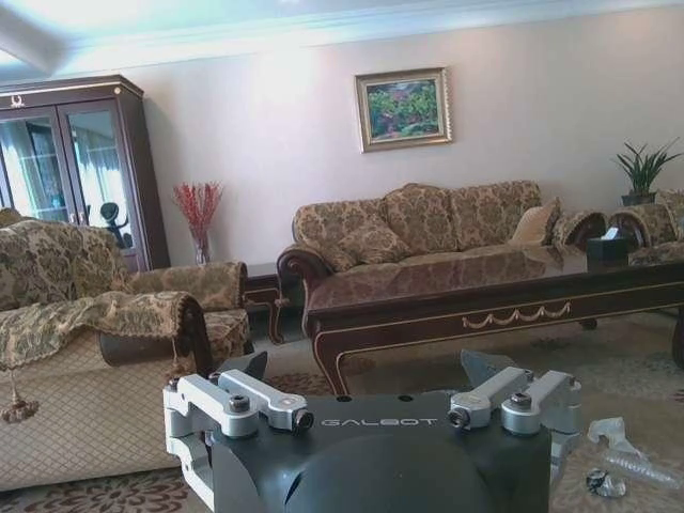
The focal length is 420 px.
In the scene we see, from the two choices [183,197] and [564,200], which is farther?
[564,200]

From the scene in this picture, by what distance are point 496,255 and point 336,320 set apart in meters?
1.243

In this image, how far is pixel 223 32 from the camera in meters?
3.450

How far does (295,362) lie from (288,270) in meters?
0.608

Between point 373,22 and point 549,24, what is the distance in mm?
1528

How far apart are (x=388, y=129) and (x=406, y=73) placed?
1.614 feet

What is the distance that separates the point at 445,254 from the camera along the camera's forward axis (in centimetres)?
330.5

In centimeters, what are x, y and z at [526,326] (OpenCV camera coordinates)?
(74.6, 26.0, 171.9)

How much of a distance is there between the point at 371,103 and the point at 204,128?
1.427 m

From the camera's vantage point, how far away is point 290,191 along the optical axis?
3645 millimetres

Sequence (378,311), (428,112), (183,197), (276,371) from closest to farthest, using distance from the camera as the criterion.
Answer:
(378,311)
(276,371)
(183,197)
(428,112)

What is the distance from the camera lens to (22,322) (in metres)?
1.298

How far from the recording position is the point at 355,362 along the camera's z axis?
7.966ft

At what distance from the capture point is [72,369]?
1.314 m

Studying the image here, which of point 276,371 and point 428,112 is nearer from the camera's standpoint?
point 276,371

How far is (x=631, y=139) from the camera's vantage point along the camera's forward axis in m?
3.742

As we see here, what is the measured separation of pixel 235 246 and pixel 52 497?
2415 mm

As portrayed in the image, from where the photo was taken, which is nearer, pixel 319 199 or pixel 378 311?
pixel 378 311

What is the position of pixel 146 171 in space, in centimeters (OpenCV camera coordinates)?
(-158.8, -73.7, 337.2)

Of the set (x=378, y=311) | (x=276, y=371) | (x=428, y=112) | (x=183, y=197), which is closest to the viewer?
(x=378, y=311)

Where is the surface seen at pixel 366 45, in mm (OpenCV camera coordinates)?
(184, -1836, 3531)

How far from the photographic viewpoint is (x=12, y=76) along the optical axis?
3.366m

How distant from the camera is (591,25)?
11.860ft
